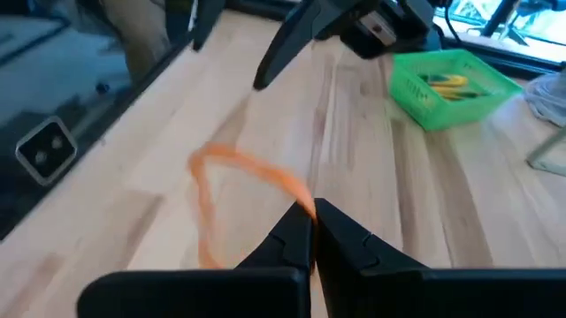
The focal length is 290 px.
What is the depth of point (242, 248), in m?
0.239
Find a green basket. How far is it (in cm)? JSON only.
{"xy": [416, 88], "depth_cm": 37.9}
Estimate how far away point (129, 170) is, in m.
0.274
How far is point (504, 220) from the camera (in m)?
0.303
